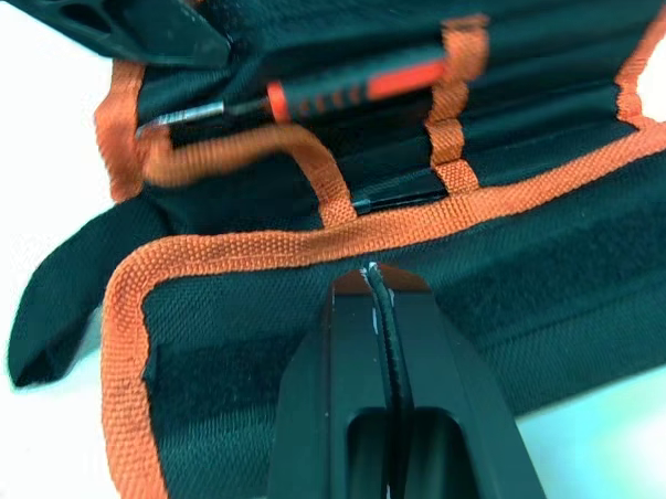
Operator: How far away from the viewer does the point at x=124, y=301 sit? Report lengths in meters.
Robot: 0.105
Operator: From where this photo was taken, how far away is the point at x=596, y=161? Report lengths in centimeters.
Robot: 13.4
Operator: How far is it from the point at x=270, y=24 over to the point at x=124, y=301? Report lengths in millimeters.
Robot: 75
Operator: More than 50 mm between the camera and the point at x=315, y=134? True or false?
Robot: true
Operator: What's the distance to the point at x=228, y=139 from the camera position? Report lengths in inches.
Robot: 4.4
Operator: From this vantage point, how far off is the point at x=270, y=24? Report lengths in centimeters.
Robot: 10.6
